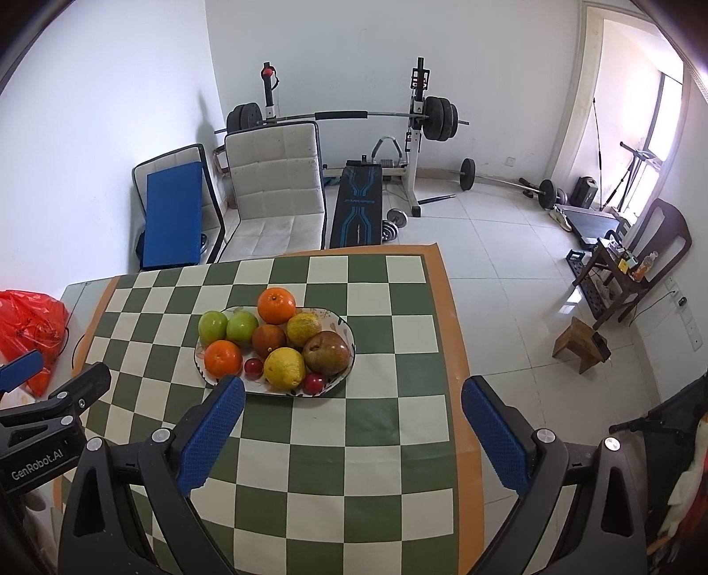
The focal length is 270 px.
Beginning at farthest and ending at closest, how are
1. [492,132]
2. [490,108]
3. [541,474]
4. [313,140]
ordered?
[492,132] → [490,108] → [313,140] → [541,474]

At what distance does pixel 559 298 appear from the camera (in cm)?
138.0

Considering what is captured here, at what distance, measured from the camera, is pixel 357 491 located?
0.31 m

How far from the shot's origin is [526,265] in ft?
5.07

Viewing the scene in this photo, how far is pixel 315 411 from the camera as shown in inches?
14.95

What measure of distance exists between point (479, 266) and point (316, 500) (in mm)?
1568

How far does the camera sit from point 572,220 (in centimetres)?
178.8

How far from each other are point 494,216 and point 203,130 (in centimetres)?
226.0

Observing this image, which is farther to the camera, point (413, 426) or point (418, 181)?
point (418, 181)

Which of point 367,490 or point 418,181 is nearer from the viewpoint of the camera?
point 367,490

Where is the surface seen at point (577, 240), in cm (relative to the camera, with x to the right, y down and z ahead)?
(198.5, -52.4, 174.4)

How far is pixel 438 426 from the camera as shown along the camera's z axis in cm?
35.9

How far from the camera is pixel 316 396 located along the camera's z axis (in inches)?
14.45

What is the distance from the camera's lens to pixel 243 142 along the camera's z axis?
89.8 cm

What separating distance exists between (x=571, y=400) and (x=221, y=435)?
1.55 meters

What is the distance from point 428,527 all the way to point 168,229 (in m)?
1.24

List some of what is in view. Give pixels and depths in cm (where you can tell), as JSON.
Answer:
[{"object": "floor tiles", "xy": [509, 248], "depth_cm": 163.9}, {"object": "window", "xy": [664, 115]}]

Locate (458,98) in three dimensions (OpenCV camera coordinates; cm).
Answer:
(82.5, -156.3, 156.8)
